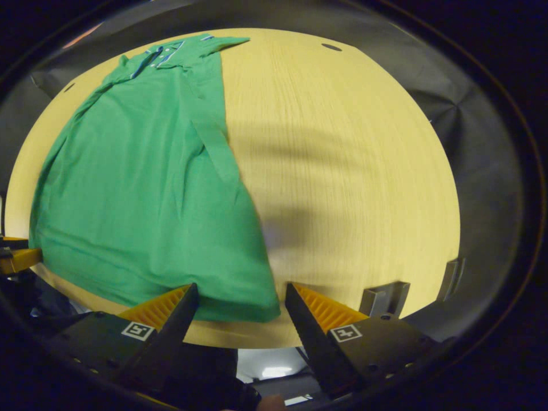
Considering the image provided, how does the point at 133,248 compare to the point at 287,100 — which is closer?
the point at 133,248

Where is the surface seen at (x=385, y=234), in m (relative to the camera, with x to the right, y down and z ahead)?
(0.111, 0.030, 0.155)

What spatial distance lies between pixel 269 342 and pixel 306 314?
7.0 cm

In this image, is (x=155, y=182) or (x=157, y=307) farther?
(x=155, y=182)

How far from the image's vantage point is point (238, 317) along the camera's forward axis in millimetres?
121

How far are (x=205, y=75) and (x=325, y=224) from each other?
24.3cm

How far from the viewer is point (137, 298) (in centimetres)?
10.7

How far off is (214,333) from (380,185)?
22.1 centimetres

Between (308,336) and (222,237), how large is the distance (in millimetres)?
99

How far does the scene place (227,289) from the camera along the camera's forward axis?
120mm

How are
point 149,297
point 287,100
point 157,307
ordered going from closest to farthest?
point 157,307 < point 149,297 < point 287,100

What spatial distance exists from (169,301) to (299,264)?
10.1cm

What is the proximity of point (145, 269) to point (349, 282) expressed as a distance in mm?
174

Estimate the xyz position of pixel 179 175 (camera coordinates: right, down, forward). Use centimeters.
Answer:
(-7.5, -2.8, 13.2)

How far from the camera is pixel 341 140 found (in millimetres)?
170

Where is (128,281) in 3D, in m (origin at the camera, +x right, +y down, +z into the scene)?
(-0.121, 0.075, 0.107)

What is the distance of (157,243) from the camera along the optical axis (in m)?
0.12

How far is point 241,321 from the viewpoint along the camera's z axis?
122mm

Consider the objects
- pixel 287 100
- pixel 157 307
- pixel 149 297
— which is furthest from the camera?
pixel 287 100

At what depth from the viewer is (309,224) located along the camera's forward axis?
0.14 m

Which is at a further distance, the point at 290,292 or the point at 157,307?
the point at 290,292

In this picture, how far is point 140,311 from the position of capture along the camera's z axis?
0.229 ft

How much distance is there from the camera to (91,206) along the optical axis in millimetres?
109
